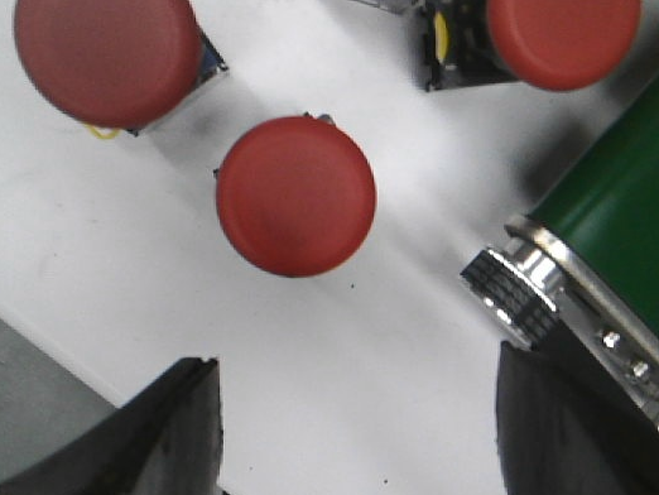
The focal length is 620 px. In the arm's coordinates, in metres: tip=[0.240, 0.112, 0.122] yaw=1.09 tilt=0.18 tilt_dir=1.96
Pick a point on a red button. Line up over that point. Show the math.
Red button: at (297, 195)
Where the gripper would land: (313, 273)
Gap right in the picture ≈ -0.010 m
Gap up in the picture ≈ 0.039 m
Picture right, in the arm's axes = (cos(yaw), sin(yaw)) = (cos(1.09), sin(1.09)) = (0.462, 0.887)
Picture up, in the arm's axes = (-sin(yaw), cos(yaw)) = (-0.887, 0.462)
Move = gap right × picture right + gap up × picture up = -0.010 × (0.462, 0.887) + 0.039 × (-0.887, 0.462) = (-0.039, 0.009) m
Target = tip + move = (0.240, 0.112) + (-0.039, 0.009) = (0.201, 0.121) m
Distance to move = √((-0.039)² + 0.009²) = 0.040 m
Lined up to begin with (within 0.02 m)? 0.040 ≥ 0.02, so no
